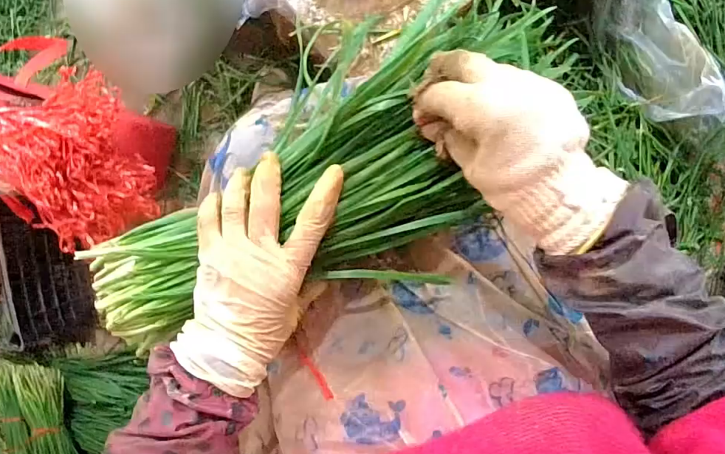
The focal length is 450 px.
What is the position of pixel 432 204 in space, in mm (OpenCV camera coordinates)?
(53, -17, 342)

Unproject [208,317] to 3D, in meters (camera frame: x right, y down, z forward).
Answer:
(-0.109, 0.066, 0.307)

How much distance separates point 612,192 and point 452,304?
17.5 cm

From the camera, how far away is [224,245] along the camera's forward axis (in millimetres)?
312

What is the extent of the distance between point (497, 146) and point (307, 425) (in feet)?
0.781

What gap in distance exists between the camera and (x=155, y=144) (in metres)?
0.784

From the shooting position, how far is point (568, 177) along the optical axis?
245 mm

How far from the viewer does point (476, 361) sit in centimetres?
32.4

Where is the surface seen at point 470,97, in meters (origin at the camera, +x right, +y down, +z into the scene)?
(0.064, -0.075, 0.253)

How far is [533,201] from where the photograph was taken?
0.252 m

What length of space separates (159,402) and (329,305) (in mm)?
169

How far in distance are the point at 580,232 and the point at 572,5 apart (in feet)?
2.333

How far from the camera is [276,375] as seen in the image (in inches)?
14.32

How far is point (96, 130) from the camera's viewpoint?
455 millimetres

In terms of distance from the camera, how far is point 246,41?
2.771 ft

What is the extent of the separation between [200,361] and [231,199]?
12.1 cm

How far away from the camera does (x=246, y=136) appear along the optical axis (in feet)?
1.364
